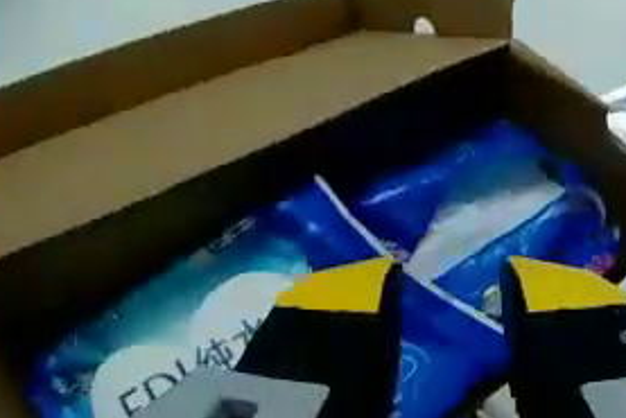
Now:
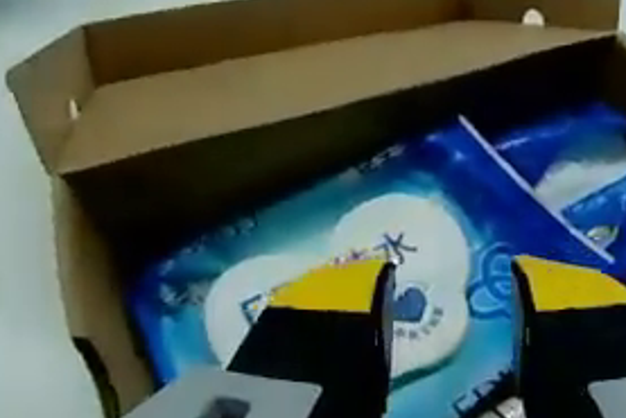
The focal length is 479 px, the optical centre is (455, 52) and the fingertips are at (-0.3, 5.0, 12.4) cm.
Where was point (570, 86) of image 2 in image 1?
[468, 106]
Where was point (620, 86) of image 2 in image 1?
[525, 100]
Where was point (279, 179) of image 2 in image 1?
[138, 262]
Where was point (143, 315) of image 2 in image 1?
[41, 404]
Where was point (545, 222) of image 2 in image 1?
[419, 295]
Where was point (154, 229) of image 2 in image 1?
[33, 323]
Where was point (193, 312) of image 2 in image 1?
[84, 401]
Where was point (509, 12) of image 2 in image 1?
[401, 21]
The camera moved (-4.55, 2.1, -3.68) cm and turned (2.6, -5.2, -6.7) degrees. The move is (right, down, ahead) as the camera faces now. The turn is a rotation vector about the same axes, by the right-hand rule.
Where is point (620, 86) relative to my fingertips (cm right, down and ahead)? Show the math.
Match in image 1: (525, 100)
Lens distortion: too large to triangulate
Depth ≈ 27.3 cm
Right of the camera ≈ 9.8 cm
Down from the camera ≈ 2.1 cm
Offset = (right, down, depth) - fingertips = (9.8, 2.1, 27.3) - (-0.3, 5.0, 12.4) = (10.1, -2.9, 14.9) cm
Between the fingers? no
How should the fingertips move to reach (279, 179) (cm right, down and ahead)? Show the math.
Match in image 1: (138, 262)
Lens distortion: too large to triangulate
Depth ≈ 18.1 cm
Right of the camera ≈ -7.2 cm
Down from the camera ≈ 5.2 cm
Offset = (right, down, depth) - fingertips = (-7.2, 5.2, 18.1) - (-0.3, 5.0, 12.4) = (-6.9, 0.2, 5.7) cm
Between the fingers? no
